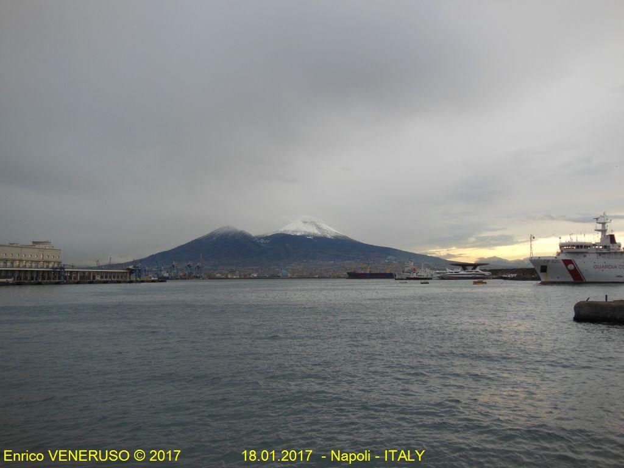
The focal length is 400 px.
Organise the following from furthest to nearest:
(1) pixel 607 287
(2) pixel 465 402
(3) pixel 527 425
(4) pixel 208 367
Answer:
(1) pixel 607 287
(4) pixel 208 367
(2) pixel 465 402
(3) pixel 527 425

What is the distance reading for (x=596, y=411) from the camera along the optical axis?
11852 millimetres

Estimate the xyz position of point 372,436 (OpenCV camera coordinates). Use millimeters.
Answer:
(1573, 5240, 10414)

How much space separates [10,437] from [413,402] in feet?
37.2

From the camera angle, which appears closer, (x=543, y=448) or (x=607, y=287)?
(x=543, y=448)

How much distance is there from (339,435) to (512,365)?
11.0 meters

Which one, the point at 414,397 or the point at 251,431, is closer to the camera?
the point at 251,431

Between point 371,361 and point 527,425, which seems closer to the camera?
point 527,425

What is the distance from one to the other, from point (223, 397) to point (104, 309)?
1735 inches

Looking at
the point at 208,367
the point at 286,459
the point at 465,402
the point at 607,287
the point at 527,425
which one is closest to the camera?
the point at 286,459

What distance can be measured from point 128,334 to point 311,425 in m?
22.2

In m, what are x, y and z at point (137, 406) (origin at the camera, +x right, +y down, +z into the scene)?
(-5.54, 5.48, 12.74)

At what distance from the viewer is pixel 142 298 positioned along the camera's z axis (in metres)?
78.5

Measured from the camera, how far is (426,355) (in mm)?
20328

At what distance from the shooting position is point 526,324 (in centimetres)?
3172

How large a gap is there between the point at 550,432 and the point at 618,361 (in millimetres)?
10828

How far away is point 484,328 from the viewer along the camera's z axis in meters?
30.1

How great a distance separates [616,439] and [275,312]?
124 ft

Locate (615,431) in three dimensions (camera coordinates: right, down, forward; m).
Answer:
(7.86, 5.11, 10.41)

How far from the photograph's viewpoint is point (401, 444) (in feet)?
32.6

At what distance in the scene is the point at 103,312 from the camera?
45906 millimetres

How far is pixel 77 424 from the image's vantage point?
37.0 ft

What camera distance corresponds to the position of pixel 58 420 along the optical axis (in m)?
11.6
